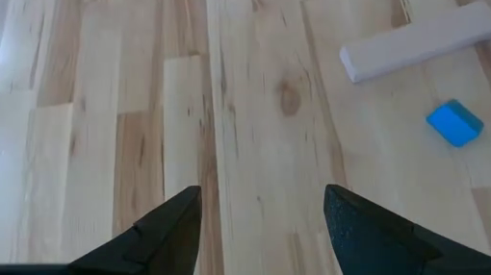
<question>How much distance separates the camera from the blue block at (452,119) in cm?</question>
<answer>22.5 cm</answer>
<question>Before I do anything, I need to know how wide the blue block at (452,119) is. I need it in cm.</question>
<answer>3.1 cm</answer>
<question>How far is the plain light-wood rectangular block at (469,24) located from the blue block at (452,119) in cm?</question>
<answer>9.1 cm</answer>
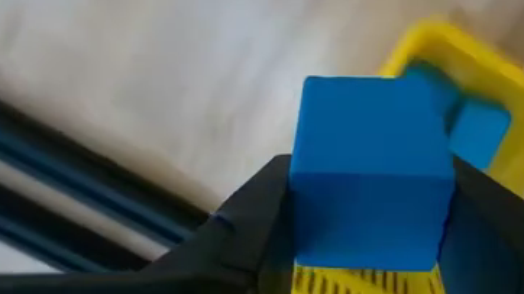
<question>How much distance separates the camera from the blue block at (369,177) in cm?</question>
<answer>8.7 cm</answer>
